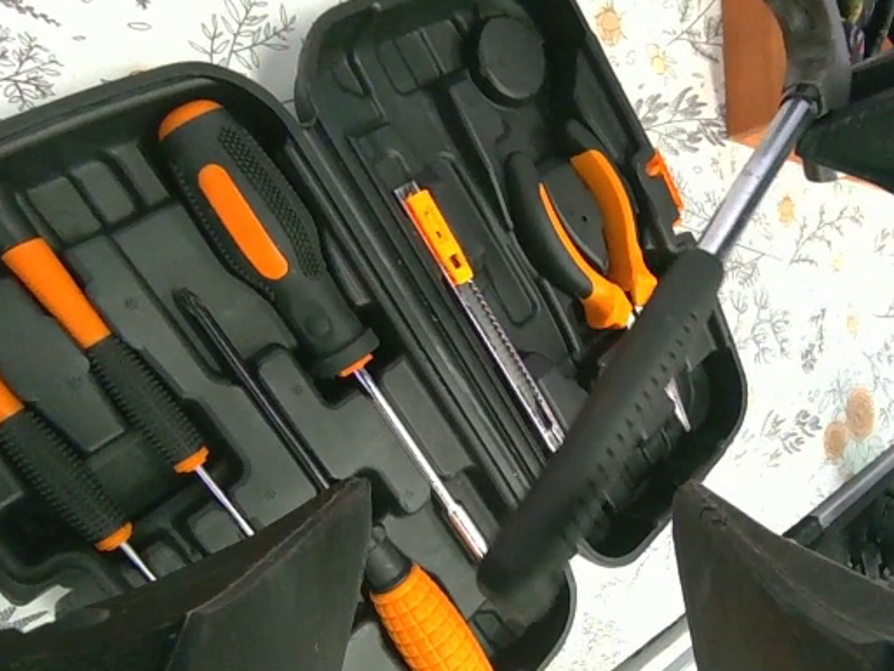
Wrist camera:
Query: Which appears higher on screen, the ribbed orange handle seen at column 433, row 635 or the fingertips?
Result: the fingertips
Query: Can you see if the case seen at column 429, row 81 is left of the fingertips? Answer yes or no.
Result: yes
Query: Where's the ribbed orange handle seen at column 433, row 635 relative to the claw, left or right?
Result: left
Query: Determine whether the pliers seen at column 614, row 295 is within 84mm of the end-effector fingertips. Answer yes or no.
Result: no
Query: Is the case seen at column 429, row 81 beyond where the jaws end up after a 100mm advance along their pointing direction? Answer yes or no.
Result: yes
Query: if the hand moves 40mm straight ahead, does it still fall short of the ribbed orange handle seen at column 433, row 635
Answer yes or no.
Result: no
